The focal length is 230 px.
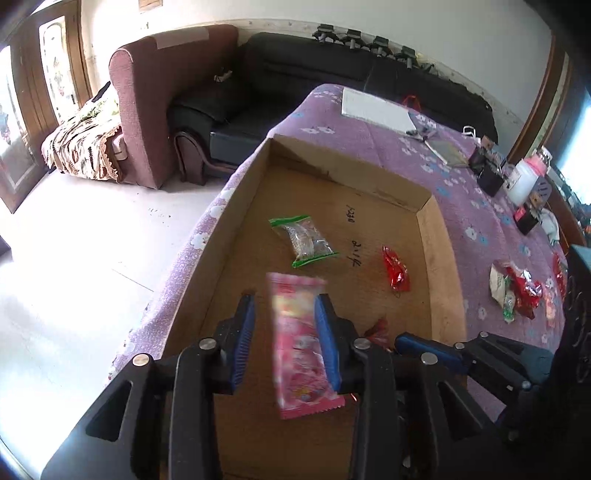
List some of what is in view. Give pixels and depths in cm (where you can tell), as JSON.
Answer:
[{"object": "pink snack packet", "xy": [299, 347]}, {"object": "green-edged clear packet", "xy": [303, 240]}, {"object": "shallow cardboard box", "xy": [437, 266], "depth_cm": 19.2}, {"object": "small red wrapped snack", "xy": [397, 271], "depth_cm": 17.9}]

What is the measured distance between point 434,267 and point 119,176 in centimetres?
160.1

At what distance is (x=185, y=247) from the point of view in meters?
0.185

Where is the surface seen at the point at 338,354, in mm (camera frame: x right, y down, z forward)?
(20, 42, 76)

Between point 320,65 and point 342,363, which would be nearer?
point 342,363

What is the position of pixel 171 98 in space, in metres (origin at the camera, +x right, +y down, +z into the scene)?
(-0.604, -0.769, 0.930)

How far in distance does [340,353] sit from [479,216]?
1.244 ft

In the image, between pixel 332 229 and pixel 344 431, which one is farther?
pixel 332 229

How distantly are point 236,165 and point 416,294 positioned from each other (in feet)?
3.675

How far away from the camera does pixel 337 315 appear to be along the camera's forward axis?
16.5 cm

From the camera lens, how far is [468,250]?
232 mm

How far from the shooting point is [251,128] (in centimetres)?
100.8

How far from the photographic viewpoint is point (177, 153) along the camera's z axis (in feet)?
3.797

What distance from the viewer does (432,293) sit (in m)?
0.186

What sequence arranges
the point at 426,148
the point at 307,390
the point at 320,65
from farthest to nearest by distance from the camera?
the point at 320,65 > the point at 426,148 > the point at 307,390

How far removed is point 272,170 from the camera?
0.803ft

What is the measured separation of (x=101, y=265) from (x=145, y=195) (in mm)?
526

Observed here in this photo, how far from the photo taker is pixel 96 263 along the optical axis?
93.3 cm
